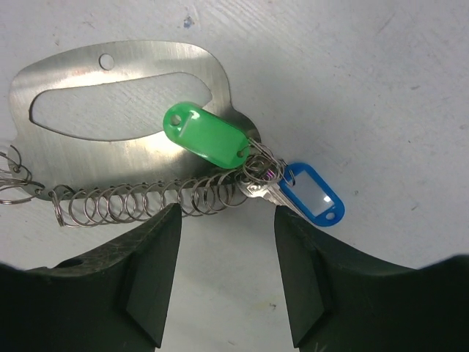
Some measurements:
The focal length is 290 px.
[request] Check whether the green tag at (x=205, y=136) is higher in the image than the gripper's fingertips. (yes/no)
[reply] Yes.
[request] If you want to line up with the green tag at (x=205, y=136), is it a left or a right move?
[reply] Left.
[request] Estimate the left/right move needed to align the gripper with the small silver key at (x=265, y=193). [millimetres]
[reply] Right 22 millimetres.
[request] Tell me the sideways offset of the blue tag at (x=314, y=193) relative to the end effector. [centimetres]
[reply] Right 5.1 centimetres.
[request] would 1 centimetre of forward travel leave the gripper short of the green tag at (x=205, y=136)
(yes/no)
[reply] Yes.
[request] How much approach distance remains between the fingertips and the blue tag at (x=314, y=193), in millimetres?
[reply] ~20 millimetres.
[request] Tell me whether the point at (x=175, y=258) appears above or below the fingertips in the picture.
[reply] Below.
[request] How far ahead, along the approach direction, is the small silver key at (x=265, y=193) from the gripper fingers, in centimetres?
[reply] ~2.1 centimetres.
